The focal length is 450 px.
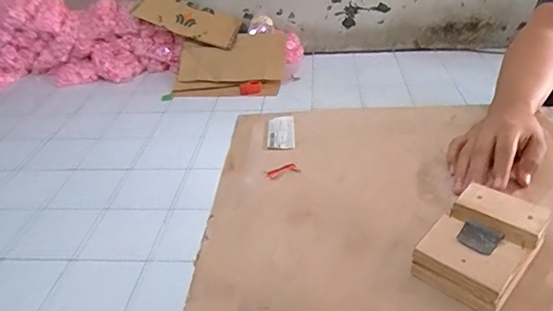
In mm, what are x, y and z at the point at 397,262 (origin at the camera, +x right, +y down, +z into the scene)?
(118, 103, 438)

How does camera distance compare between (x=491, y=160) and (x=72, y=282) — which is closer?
(x=491, y=160)

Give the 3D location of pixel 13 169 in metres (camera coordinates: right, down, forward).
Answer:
(-1.462, 0.076, 2.509)

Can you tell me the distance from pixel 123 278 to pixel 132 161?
2.679 ft

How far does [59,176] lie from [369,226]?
2.221 meters

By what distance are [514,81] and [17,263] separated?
1.964 meters

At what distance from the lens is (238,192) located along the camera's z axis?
1.805ft

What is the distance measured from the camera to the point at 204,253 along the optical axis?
473mm

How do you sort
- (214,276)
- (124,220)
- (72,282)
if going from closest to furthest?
1. (214,276)
2. (72,282)
3. (124,220)

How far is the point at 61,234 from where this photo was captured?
6.577ft

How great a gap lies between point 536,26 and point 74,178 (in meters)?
2.168

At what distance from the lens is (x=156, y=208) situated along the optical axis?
2.062 meters

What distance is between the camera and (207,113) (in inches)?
105.74

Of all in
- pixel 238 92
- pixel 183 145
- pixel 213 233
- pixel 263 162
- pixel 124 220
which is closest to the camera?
pixel 213 233

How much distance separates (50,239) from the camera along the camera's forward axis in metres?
2.008

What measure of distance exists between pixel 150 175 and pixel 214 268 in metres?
1.885

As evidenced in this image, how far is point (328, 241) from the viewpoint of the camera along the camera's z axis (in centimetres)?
46.8

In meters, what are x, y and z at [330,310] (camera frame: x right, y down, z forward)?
(0.047, 0.134, 0.395)

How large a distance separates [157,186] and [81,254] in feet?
1.483

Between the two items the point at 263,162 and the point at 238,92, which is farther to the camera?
the point at 238,92

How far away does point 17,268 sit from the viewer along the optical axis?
6.090 ft

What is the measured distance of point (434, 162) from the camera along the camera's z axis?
572 millimetres
